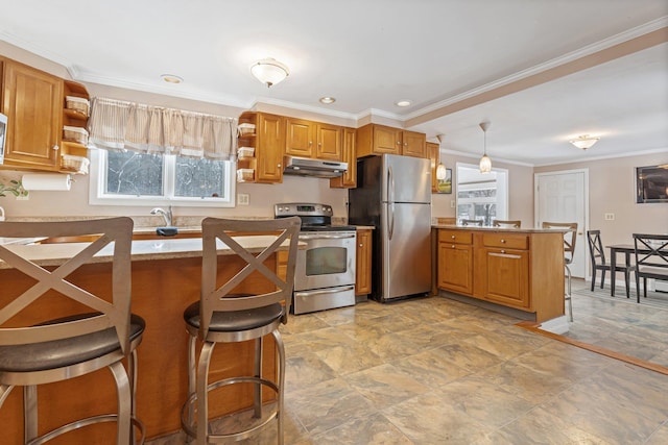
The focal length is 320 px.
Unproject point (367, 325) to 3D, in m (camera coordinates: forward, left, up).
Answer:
(3.01, -0.32, -0.98)

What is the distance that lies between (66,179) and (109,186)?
40cm

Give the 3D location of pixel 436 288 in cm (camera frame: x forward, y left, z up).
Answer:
(420, -136, -87)

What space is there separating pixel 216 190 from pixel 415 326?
2643 millimetres

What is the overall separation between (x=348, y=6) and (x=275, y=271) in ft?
5.63

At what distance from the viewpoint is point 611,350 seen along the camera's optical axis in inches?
99.7

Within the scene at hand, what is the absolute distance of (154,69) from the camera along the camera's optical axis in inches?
116

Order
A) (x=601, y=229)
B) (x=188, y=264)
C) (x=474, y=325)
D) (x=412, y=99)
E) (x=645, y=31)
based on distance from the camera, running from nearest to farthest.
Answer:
(x=188, y=264)
(x=645, y=31)
(x=474, y=325)
(x=412, y=99)
(x=601, y=229)

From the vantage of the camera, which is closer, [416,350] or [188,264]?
[188,264]

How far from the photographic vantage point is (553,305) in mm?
3232

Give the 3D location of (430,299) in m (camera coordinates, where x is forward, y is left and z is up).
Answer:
(4.00, -1.22, -0.97)

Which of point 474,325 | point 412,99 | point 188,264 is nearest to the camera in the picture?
point 188,264

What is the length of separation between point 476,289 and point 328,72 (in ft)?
9.18

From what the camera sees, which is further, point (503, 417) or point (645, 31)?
point (645, 31)

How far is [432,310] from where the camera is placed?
3535 millimetres

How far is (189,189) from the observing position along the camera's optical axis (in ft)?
11.7

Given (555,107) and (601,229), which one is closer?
(555,107)

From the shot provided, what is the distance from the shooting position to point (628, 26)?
2152 mm

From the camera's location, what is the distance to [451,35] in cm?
232

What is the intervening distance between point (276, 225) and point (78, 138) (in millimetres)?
2657

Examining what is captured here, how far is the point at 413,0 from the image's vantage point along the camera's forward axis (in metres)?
1.95

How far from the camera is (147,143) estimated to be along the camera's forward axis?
319 centimetres

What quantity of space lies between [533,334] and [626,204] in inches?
171
